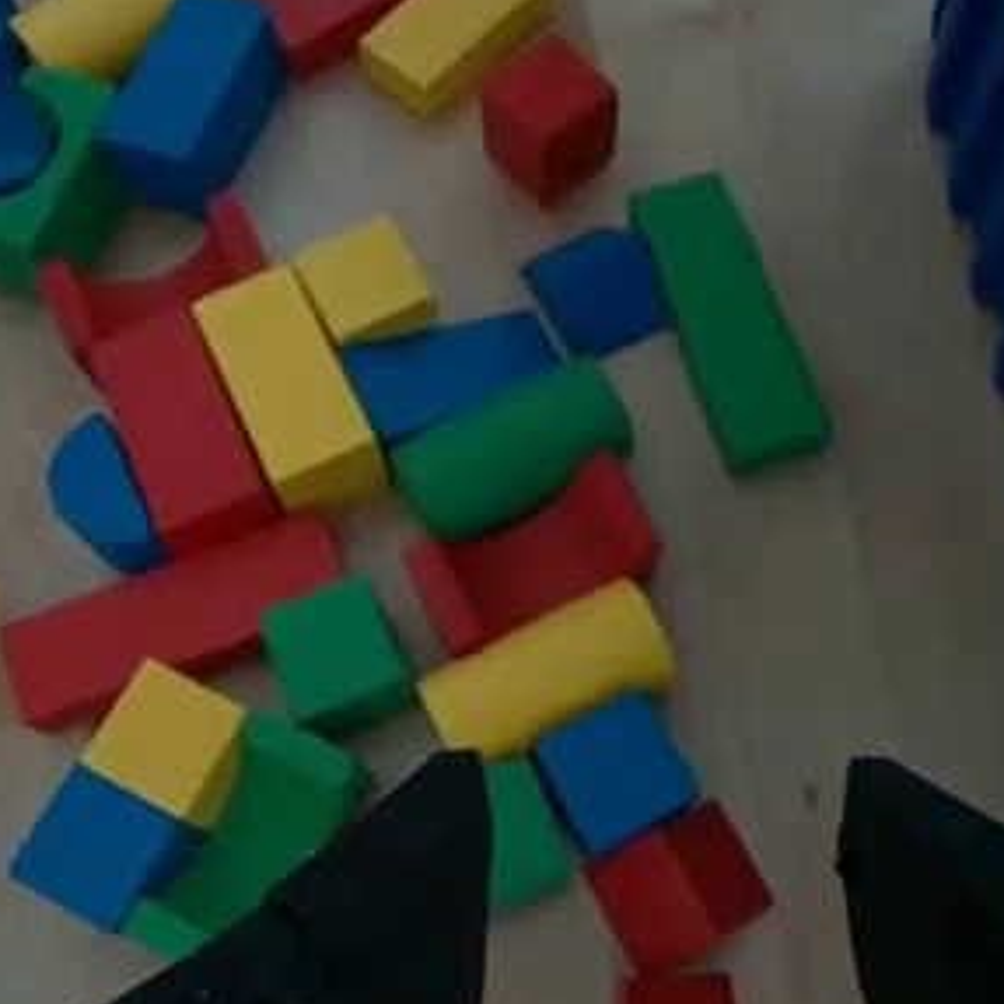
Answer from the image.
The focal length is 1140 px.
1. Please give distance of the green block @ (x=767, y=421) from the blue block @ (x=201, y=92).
It comes to 19.1 cm.
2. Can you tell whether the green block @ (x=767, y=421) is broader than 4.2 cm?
No
